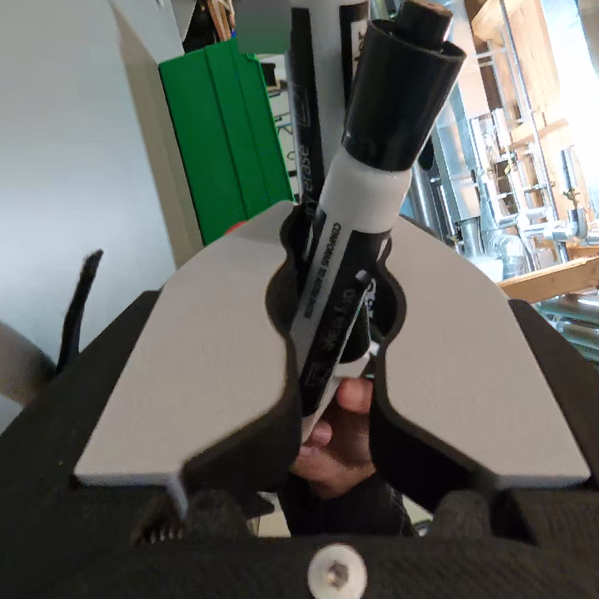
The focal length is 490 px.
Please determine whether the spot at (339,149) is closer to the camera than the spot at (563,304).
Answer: yes
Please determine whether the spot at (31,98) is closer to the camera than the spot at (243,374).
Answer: no
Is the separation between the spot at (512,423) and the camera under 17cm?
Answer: yes
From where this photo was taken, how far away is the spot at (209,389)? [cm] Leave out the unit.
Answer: 7.9
